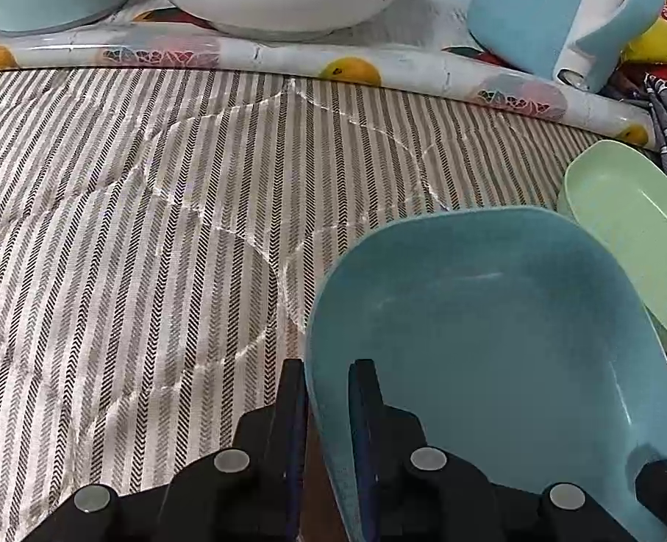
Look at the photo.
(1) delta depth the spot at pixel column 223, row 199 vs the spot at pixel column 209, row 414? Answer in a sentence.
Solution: The spot at pixel column 223, row 199 sits 5.3 centimetres further back.
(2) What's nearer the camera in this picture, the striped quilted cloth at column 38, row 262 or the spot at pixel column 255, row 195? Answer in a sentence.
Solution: That's the striped quilted cloth at column 38, row 262.
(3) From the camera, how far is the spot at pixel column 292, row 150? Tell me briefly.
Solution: Maybe 23.9 centimetres.
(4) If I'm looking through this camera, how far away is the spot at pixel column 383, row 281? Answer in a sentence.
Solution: I'd say 16.3 centimetres.
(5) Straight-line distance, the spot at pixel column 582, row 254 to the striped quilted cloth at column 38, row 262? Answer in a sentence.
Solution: My estimate is 23.8 centimetres.
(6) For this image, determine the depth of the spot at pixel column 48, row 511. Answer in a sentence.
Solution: It's about 12.3 centimetres away.
